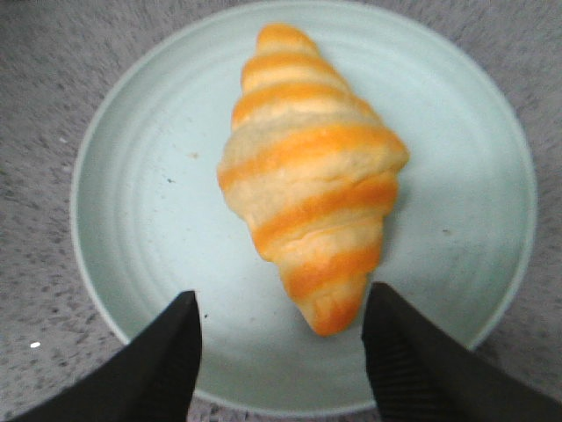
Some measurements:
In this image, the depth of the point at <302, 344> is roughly 179 mm.
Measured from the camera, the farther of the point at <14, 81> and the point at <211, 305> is the point at <14, 81>.
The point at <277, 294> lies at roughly 193 mm from the camera.
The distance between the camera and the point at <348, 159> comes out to 172 mm.
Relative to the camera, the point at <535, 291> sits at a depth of 193 mm.
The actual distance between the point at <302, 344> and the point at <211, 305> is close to 44 mm.
